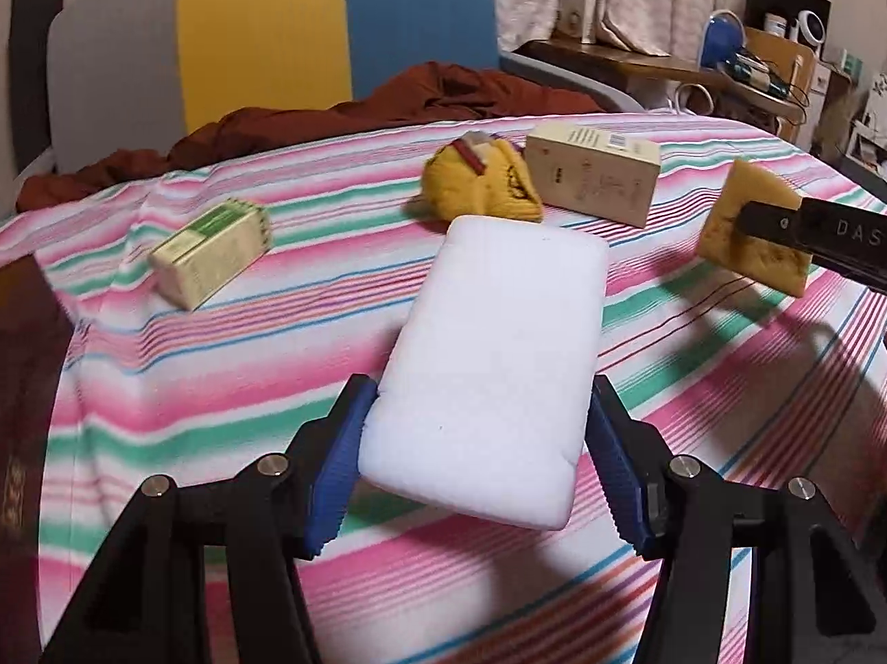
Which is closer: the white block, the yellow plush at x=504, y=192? white block
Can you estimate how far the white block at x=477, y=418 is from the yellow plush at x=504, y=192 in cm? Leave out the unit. 18.0
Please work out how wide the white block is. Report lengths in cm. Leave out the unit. 5.4
